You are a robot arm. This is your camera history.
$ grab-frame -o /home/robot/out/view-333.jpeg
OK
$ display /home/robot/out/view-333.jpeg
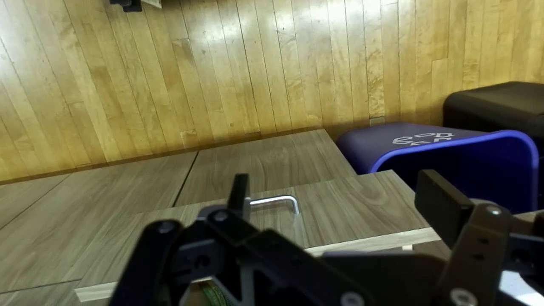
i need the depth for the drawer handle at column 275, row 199 16.4 inches
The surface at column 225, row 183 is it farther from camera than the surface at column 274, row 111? no
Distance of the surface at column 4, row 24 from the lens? 38.4 inches
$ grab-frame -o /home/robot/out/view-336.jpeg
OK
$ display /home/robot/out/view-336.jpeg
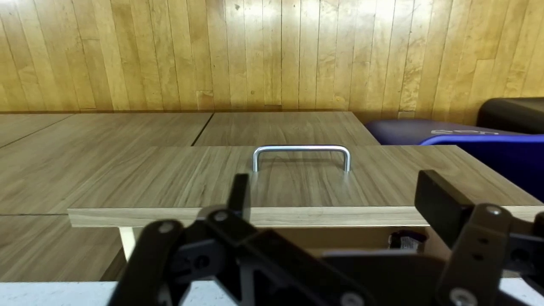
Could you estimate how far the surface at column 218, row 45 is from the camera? 39.2 inches
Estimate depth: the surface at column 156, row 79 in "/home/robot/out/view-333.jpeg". 41.8 inches
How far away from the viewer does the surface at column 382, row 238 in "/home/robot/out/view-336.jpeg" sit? 16.2 inches
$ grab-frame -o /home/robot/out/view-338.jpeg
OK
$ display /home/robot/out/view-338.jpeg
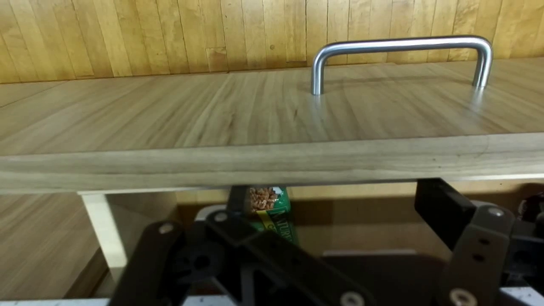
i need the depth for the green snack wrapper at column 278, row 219 10.1 inches
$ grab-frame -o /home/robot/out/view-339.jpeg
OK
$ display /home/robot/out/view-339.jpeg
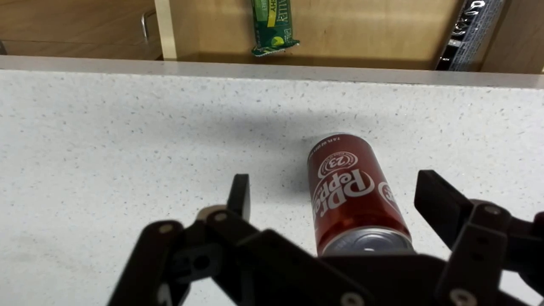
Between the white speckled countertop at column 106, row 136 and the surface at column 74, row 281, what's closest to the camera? the white speckled countertop at column 106, row 136
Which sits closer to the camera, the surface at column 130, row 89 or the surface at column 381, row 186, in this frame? the surface at column 381, row 186
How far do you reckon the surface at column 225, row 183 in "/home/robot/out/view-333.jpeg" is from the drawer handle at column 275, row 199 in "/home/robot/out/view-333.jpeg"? 15.5 inches
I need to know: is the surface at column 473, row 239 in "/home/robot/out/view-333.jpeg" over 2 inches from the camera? yes
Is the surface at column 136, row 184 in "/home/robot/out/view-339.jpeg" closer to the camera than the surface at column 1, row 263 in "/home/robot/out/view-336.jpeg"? yes
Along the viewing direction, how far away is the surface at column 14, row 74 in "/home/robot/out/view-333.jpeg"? 40.5 inches
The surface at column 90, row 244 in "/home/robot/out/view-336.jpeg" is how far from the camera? 15.3 inches
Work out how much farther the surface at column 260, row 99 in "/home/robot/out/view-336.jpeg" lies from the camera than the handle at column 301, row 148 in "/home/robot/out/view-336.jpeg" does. 28.6 inches
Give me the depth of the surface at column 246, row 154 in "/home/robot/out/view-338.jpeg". 5.3 inches
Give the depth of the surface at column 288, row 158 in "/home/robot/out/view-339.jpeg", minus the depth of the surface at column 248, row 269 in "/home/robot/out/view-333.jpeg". 7.1 inches
